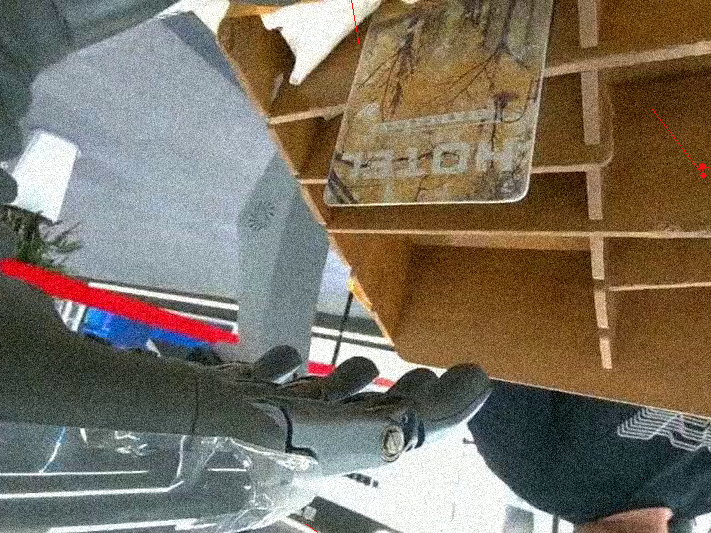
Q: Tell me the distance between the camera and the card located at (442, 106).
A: 119 mm
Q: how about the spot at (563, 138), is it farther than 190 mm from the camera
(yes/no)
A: No
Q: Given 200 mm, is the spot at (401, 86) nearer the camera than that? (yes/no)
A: Yes
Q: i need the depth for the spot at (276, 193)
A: 1358 mm
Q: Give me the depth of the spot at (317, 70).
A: 154 mm
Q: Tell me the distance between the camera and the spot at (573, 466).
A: 692 mm
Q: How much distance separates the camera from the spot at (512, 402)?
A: 681 mm
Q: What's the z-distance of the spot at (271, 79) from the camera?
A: 158 mm
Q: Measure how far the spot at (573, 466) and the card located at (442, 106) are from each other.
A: 720 mm
